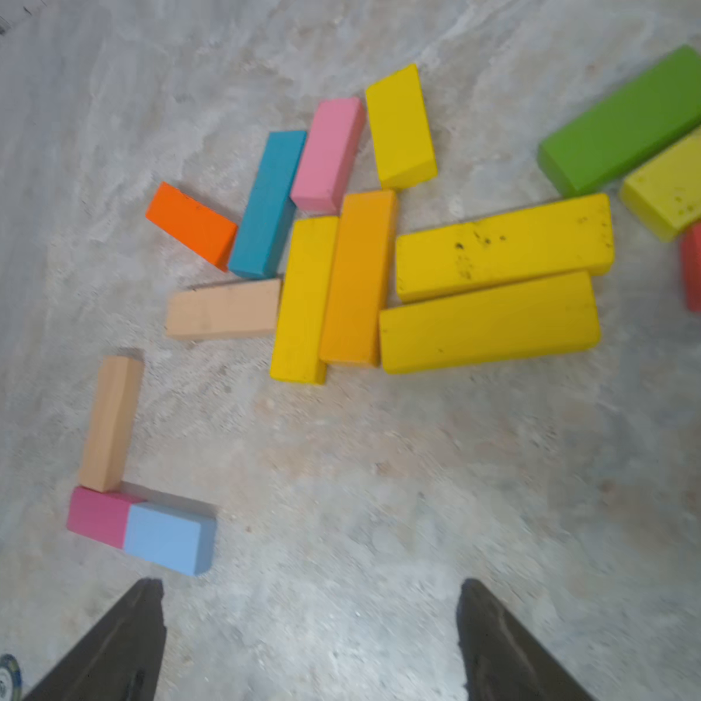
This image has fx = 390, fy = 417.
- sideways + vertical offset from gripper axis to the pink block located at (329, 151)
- right 1.2 cm; up 9.3 cm
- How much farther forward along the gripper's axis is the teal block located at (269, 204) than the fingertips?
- 20.8 cm
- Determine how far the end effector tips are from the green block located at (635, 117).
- 22.1 cm
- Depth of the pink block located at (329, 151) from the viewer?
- 23.8 cm
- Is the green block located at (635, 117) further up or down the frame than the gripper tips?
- up
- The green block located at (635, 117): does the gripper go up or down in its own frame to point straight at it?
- up
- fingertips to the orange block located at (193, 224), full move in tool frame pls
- left 8.2 cm; up 4.9 cm; forward 23.1 cm
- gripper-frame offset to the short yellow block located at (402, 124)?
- right 5.2 cm; up 10.4 cm; forward 19.0 cm
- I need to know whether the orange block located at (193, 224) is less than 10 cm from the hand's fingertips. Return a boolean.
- false
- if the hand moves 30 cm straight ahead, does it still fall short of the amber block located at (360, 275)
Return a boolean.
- false
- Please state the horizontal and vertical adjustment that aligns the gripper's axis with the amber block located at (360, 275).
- right 2.8 cm; up 3.6 cm
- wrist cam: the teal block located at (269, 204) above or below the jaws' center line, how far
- up 6.4 cm
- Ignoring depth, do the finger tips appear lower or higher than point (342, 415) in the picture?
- lower
